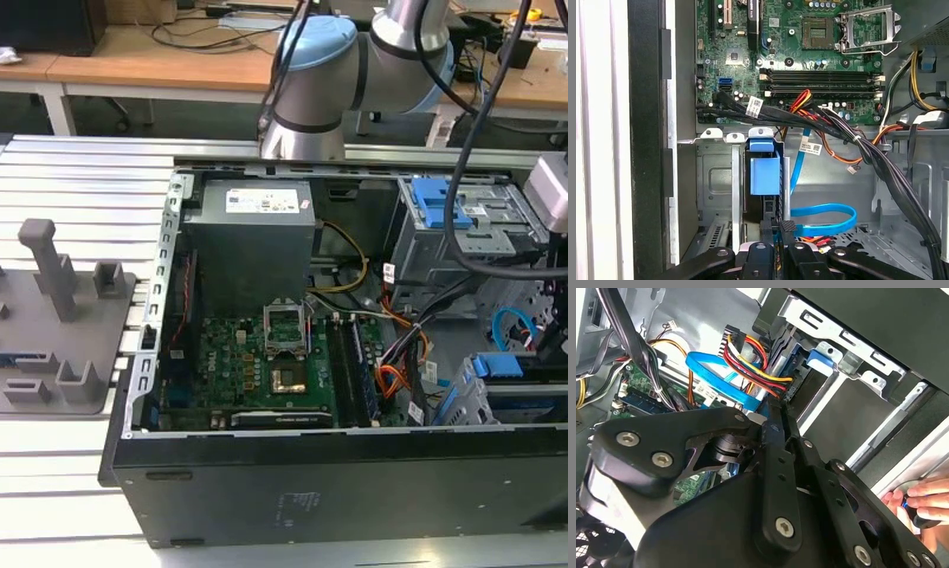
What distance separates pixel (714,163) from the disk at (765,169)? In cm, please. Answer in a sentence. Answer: It's about 16.5 centimeters.
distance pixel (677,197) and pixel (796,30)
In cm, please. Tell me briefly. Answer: Around 25.5 centimeters, point to point.
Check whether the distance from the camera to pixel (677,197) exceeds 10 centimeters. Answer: Yes.
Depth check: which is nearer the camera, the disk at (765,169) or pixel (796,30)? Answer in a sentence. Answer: The disk at (765,169) sits closer.
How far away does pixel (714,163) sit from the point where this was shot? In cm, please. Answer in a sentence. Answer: Pixel (714,163) sits about 31.3 centimeters away.
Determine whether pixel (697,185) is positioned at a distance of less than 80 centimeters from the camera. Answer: Yes.
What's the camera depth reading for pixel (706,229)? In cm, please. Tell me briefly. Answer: 30.5 centimeters or so.
